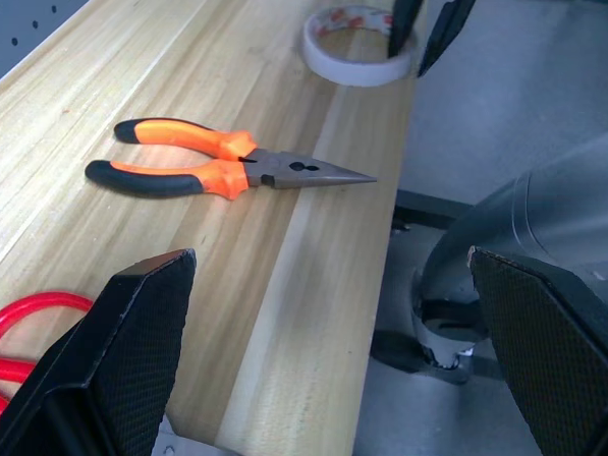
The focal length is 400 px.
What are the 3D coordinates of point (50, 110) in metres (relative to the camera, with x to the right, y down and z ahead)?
(-0.172, -0.080, 0.266)

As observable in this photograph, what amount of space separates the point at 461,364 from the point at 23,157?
0.745 m

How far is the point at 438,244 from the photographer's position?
1.502ft

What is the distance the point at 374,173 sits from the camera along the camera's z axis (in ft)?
0.790

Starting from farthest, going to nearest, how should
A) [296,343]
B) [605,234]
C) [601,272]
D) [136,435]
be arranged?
[601,272] → [605,234] → [296,343] → [136,435]

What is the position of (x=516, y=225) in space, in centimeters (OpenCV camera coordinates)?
(17.4, -0.2, 33.1)

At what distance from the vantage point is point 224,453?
6.05 inches

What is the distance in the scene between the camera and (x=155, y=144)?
0.250m

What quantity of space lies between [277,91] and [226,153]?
0.265 ft

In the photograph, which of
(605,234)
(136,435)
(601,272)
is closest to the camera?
(136,435)

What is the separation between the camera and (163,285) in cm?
8.2

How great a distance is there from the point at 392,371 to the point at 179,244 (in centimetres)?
70.3

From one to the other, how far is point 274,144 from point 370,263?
0.100 meters

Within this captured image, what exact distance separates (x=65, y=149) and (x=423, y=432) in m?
0.760

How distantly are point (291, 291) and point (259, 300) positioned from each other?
1.6 cm

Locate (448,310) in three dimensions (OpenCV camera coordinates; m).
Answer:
(0.168, 0.097, 0.471)

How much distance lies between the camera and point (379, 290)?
0.647 feet

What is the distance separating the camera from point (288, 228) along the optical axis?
217 mm

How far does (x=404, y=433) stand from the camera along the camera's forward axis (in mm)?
749

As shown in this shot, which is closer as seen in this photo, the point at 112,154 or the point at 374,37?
the point at 112,154

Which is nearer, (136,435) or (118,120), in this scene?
(136,435)

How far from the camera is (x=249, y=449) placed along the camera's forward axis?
0.157 metres

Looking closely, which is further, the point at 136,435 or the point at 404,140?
the point at 404,140
